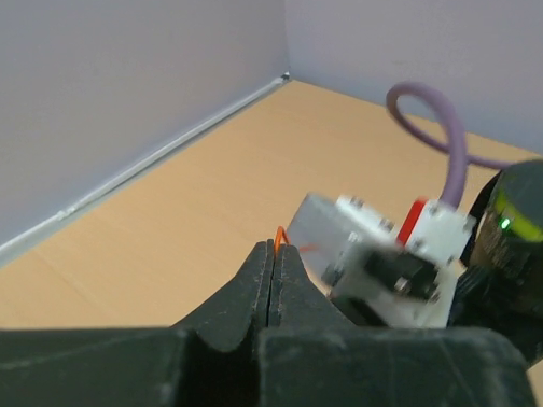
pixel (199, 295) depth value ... 509 millimeters
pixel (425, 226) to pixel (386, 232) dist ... 14 millimeters
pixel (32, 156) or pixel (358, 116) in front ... pixel (32, 156)
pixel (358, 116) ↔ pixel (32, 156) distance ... 531 millimeters
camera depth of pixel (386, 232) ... 154 millimeters
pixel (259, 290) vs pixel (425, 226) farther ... pixel (425, 226)
